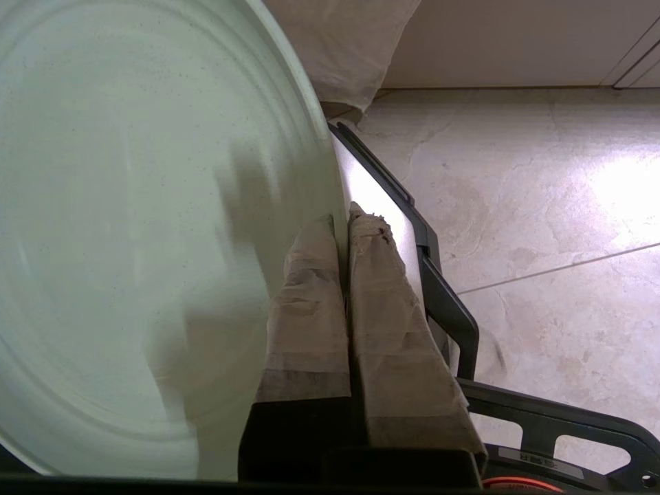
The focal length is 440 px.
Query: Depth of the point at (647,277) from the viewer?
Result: It's roughly 58.4 centimeters from the lens.
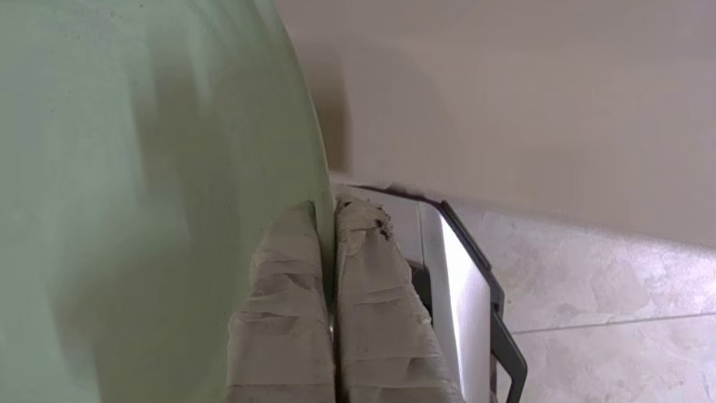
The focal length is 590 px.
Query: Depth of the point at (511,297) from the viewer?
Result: It's roughly 106.5 centimeters from the lens.
